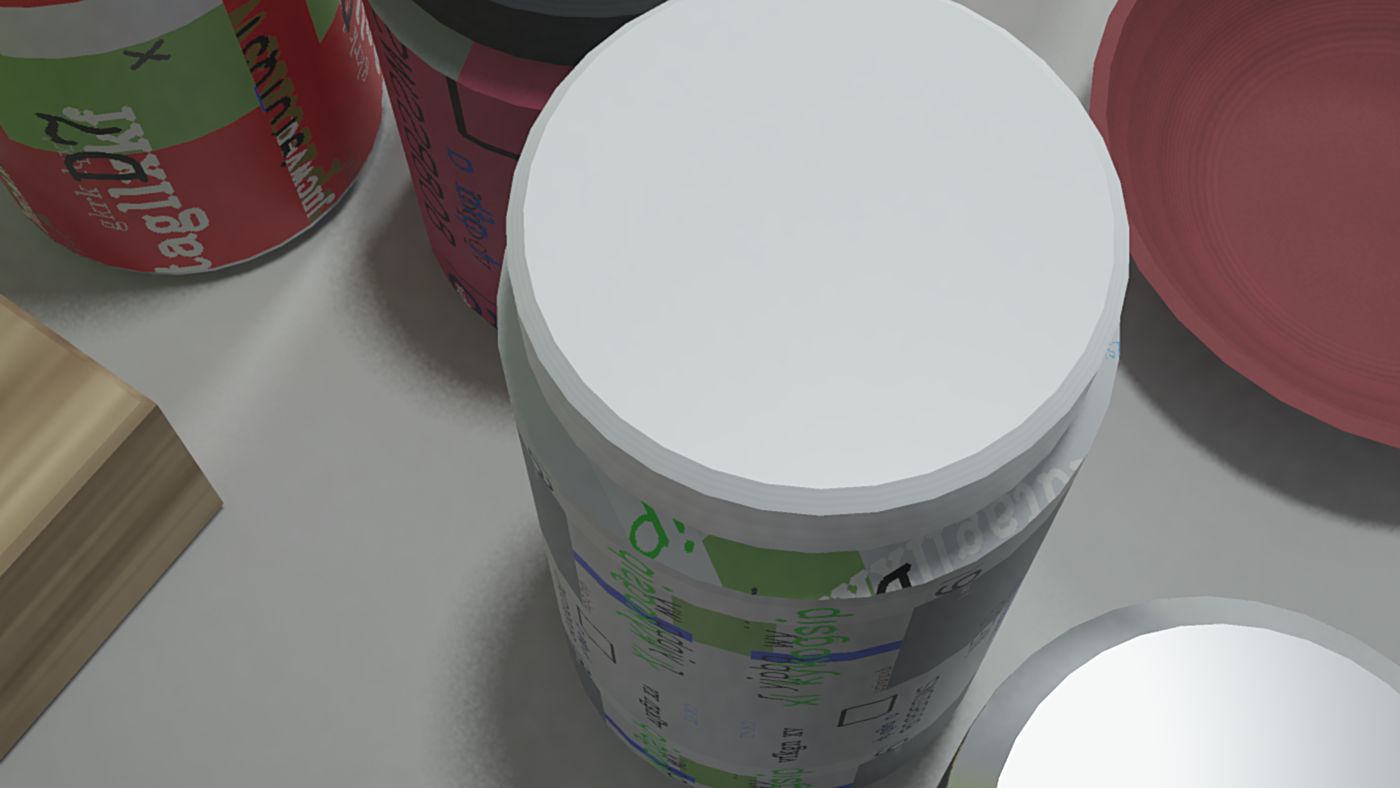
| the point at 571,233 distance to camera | 0.186 m. |
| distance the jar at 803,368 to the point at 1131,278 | 0.169 m. |
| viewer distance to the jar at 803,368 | 0.180 m. |
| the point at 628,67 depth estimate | 0.195 m. |
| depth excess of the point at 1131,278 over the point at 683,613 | 0.128 m. |
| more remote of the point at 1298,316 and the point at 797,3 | The point at 1298,316. |
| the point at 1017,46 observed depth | 0.196 m. |
